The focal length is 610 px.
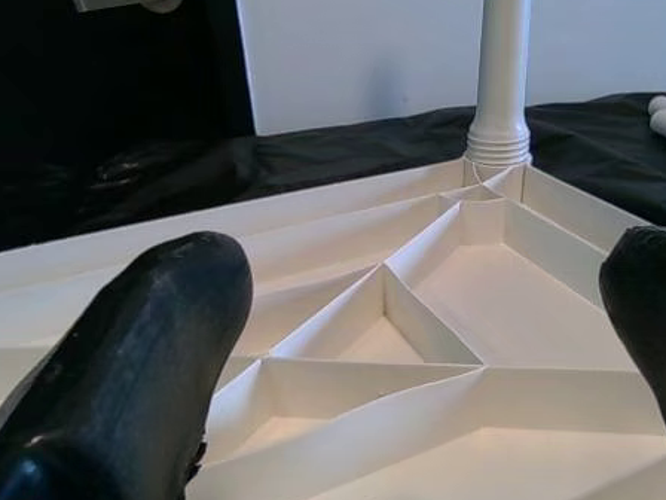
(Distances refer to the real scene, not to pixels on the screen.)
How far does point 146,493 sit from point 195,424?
16 mm

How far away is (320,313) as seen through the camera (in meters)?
0.302

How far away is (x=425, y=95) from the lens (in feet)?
2.540

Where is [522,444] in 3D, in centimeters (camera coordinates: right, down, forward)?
(7.5, 7.7, 23.3)

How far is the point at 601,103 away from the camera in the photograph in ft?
2.542

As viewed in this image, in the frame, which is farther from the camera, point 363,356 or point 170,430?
point 363,356

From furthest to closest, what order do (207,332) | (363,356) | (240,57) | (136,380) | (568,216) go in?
(240,57) > (568,216) > (363,356) > (207,332) > (136,380)

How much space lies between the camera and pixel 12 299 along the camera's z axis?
34.1 centimetres

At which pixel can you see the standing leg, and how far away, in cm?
[503,26], 46.9 cm

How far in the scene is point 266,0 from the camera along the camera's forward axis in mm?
707

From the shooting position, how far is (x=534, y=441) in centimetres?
23.4

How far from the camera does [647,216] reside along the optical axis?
16.73 inches

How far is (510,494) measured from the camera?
21.0 centimetres

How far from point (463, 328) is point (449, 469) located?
99 mm

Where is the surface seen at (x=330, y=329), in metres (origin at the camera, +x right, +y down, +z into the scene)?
(0.000, 0.040, 0.306)

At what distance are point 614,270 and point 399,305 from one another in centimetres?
22.9

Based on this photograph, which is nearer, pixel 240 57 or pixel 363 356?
pixel 363 356

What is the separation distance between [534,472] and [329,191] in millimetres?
267
